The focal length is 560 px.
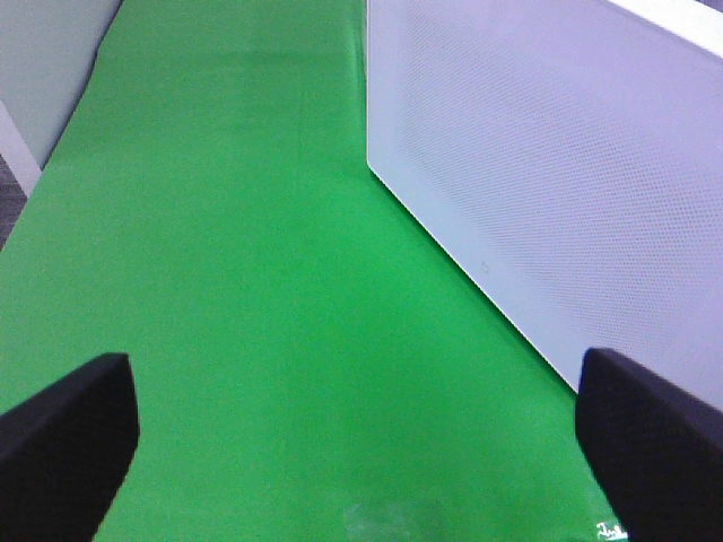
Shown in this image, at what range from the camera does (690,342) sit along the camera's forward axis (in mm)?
279

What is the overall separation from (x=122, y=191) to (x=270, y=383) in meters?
0.27

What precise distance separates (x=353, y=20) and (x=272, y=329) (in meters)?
0.50

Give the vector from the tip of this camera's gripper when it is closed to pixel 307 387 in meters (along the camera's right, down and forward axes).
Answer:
(-0.036, 0.067, 0.267)

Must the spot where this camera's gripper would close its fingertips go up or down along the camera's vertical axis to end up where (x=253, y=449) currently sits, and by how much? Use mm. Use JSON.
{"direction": "down", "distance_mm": 99}

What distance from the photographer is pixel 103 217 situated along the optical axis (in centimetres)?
51.7

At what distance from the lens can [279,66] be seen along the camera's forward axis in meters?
0.69

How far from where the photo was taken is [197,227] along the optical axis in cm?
50.2

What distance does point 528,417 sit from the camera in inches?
14.52

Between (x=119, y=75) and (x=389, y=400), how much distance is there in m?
0.54

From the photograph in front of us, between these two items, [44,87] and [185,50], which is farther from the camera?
[185,50]

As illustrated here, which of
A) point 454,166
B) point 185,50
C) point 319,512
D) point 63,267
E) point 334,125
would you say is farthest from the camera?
point 185,50

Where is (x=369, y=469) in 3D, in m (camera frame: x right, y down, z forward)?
(0.007, 0.139, 0.349)

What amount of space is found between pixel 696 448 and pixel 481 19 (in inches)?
11.52

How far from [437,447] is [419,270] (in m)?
0.15

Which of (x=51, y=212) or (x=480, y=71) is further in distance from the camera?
(x=51, y=212)

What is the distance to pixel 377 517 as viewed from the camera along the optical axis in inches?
12.97

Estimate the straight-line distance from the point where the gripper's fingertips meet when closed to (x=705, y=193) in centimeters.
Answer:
20.1

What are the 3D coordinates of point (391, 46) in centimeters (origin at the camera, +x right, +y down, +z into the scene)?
(2.4, -15.2, 42.6)

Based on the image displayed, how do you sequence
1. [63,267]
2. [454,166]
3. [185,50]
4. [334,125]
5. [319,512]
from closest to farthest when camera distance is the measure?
[319,512]
[454,166]
[63,267]
[334,125]
[185,50]

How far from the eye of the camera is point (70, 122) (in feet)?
2.06

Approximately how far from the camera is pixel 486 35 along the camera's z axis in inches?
12.89

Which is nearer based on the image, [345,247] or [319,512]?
[319,512]

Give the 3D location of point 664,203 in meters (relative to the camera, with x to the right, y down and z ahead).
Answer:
(0.143, -0.020, 0.263)

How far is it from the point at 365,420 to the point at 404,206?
0.671 feet

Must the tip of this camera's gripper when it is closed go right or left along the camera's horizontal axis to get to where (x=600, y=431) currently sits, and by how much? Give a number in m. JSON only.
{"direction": "right", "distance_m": 0.048}

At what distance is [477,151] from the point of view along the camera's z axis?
1.233 ft
